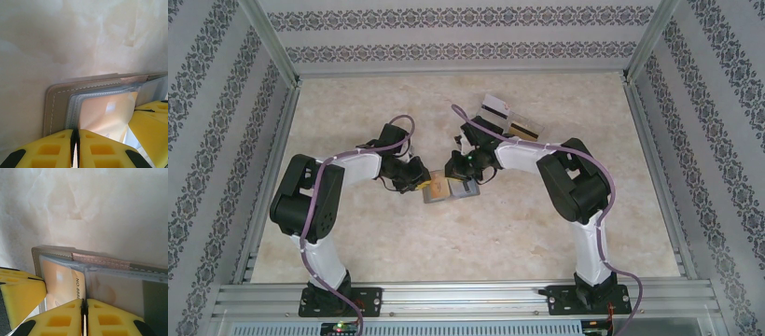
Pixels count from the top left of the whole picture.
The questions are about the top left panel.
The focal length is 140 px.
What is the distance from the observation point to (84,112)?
3.48 inches

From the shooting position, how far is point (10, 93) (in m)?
0.06

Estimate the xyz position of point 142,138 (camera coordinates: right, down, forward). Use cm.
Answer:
(4.6, 4.3, 11.1)

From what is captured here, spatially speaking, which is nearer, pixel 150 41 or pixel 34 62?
pixel 34 62

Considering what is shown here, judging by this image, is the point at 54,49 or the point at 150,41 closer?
the point at 54,49

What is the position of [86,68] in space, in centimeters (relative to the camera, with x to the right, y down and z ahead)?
(0.1, -0.9, 8.4)

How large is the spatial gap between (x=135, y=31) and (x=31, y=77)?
77mm

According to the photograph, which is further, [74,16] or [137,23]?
[137,23]

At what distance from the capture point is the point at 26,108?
0.07 metres

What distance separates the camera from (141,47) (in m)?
0.11

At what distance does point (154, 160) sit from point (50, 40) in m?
0.10

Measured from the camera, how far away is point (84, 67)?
82mm

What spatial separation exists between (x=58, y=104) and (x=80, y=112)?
0.65 inches

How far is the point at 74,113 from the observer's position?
85mm

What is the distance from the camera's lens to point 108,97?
9.7 centimetres

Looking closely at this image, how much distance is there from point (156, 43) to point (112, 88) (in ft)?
0.20

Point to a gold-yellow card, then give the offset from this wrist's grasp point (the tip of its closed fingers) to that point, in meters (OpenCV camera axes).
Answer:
(108, 112), offset (0.023, -0.014, 0.009)
